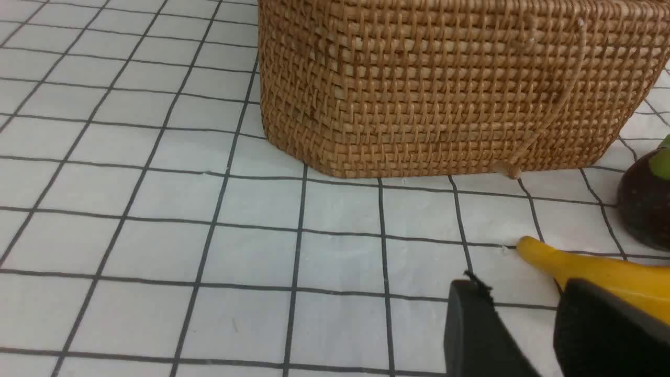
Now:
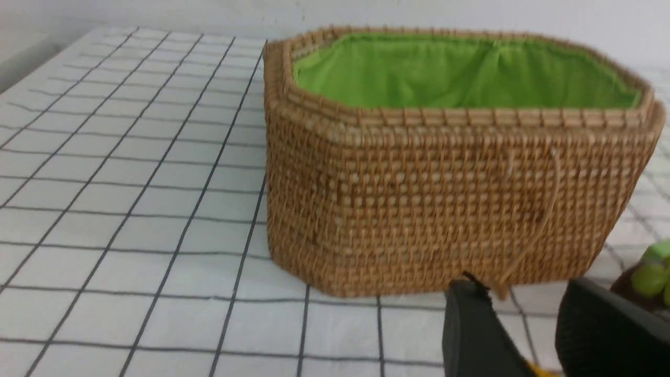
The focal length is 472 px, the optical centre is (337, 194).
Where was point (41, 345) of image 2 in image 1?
[25, 213]
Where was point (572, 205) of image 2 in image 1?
[593, 86]
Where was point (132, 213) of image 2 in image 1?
[114, 87]
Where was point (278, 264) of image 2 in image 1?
[273, 144]
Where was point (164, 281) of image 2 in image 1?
[152, 155]
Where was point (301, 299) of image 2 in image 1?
[299, 178]
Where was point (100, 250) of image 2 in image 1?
[82, 122]
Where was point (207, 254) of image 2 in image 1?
[197, 131]
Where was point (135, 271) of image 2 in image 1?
[121, 145]
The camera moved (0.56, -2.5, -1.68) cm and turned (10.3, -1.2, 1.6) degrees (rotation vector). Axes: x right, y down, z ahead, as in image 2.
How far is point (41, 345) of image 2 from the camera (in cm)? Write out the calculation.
Same point in image 1: (25, 213)
Lens distortion: small
Corrected for the turn = (25, 213) rotated by (-10.3, 1.2, -1.6) degrees = (33, 307)
Disparity in y = 307 − 345 = -38 px
Pixels from centre = 307 − 194 = 113 px
Depth = (focal length × move down − pixels from centre × move ahead) / disparity = (472 × (-2.5) − 113 × (-1.68)) / (-38) = (-1180 − (-189.84)) / (-38) = -990.16 / (-38) = 26.1 cm
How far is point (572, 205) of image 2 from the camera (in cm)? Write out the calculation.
Same point in image 1: (593, 86)
Lens distortion: small
Corrected for the turn = (593, 86) rotated by (-10.3, 1.2, -1.6) degrees = (597, 165)
Disparity in y = 165 − 205 = -40 px
Pixels from centre = 165 − 194 = -29 px
Depth = (focal length × move down − pixels from centre × move ahead) / disparity = (472 × (-2.5) − (-29) × (-1.68)) / (-40) = (-1180 − 48.72) / (-40) = -1228.72 / (-40) = 30.7 cm
